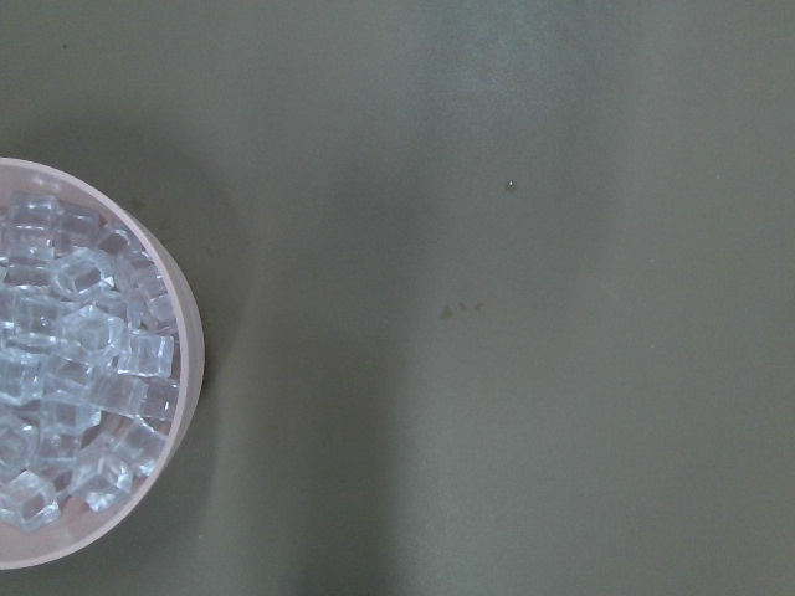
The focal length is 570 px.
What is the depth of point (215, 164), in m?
0.37
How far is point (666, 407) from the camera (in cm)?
35.2
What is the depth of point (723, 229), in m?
0.35
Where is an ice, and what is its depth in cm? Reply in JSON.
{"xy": [29, 505], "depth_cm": 30.6}
